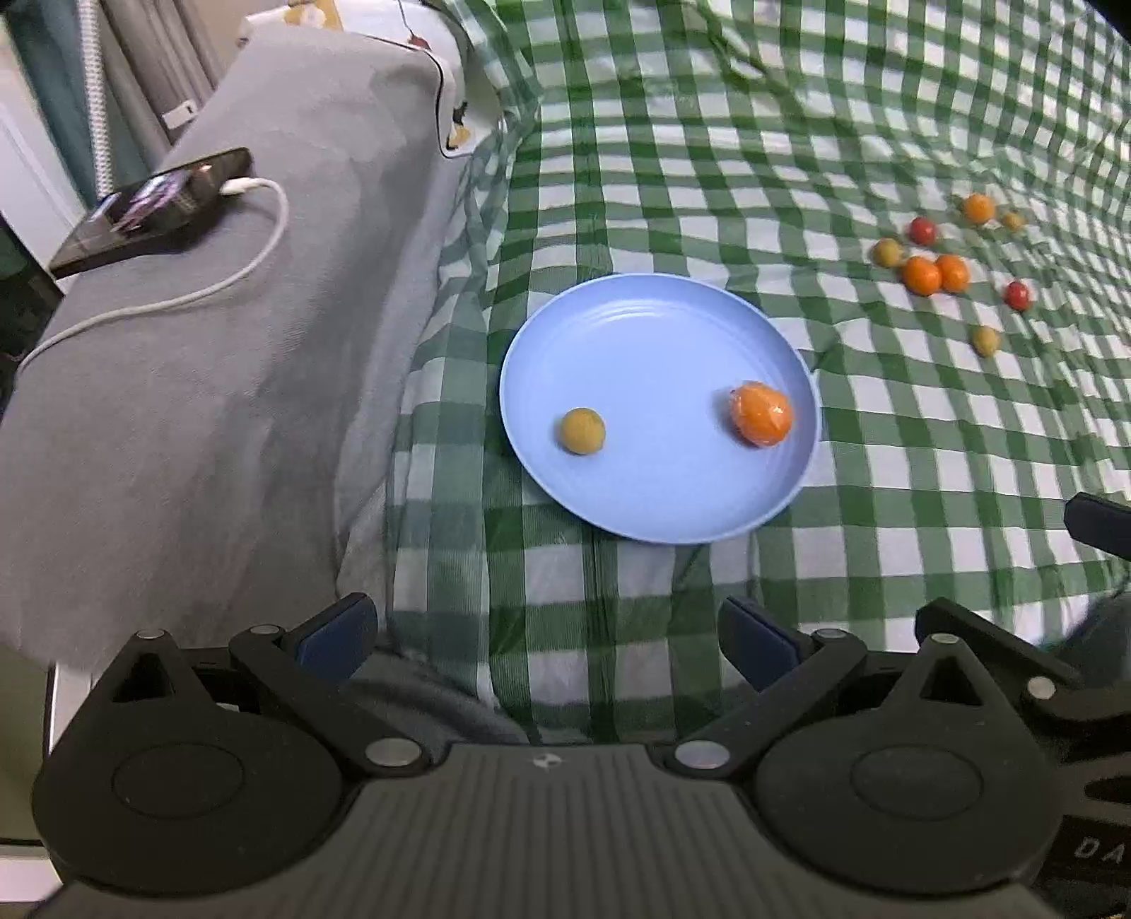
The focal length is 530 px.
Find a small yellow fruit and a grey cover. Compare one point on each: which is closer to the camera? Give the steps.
Small yellow fruit: pixel (582, 430), depth ≈ 29.7 cm
Grey cover: pixel (213, 389), depth ≈ 19.7 cm
Depths: 19.7 < 29.7
Closer: grey cover
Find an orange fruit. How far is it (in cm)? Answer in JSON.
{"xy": [760, 414], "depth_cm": 29.4}
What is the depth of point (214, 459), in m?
0.193
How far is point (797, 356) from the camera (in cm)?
31.2
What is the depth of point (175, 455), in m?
0.179
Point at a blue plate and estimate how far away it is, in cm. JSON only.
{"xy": [637, 340], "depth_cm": 34.3}
